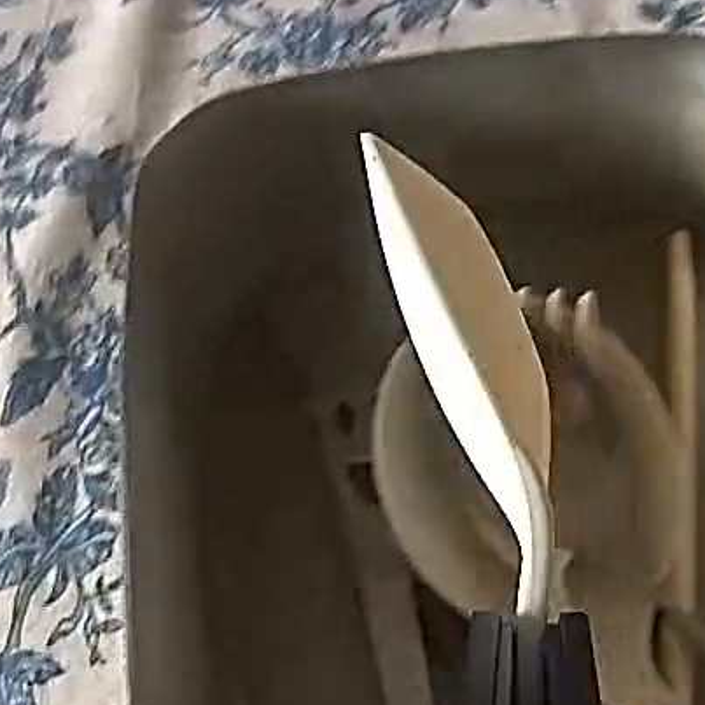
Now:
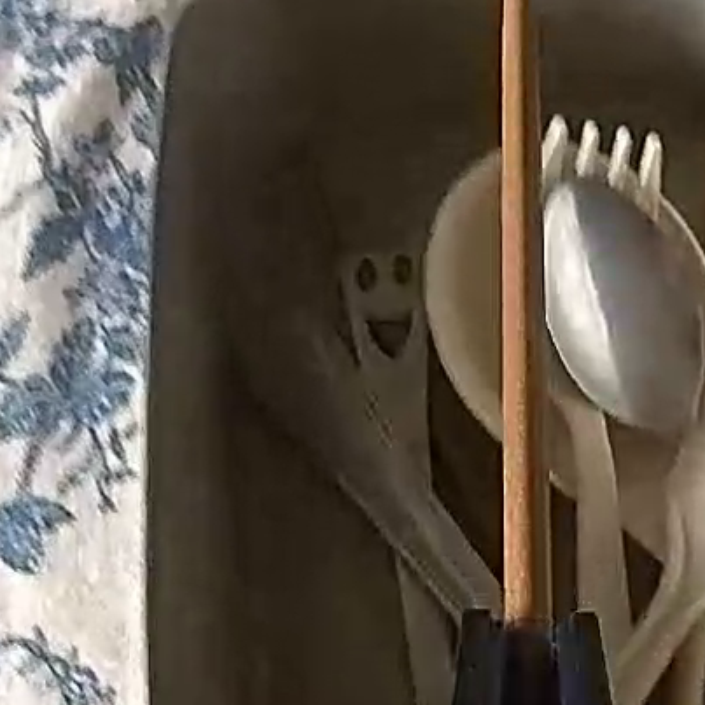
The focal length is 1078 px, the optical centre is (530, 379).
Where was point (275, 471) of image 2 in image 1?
[260, 622]
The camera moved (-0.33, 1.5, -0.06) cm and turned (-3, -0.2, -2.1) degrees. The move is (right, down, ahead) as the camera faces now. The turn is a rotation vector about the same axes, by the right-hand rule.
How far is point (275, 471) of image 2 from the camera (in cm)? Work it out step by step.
Same point in image 1: (260, 622)
Lens distortion: too large to triangulate
Depth by eye ≈ 18.3 cm
